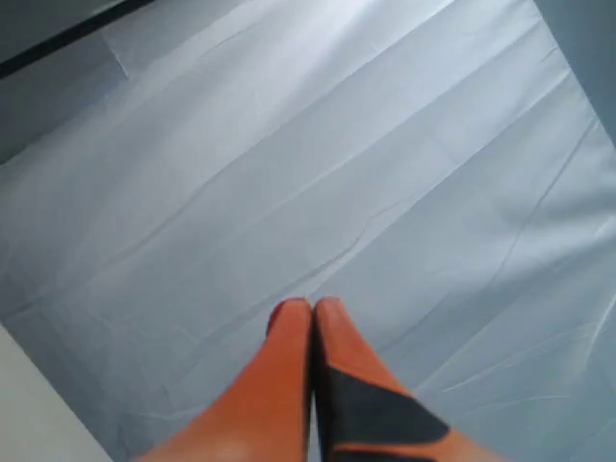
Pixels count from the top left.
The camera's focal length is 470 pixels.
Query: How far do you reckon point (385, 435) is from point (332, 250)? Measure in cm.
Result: Estimated: 70.9 centimetres.
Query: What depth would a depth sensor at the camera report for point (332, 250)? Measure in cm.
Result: 77.1 centimetres from the camera.
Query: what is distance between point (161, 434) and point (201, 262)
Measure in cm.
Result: Just about 26.5 centimetres.
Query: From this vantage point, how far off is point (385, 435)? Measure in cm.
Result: That's 6.3 centimetres.
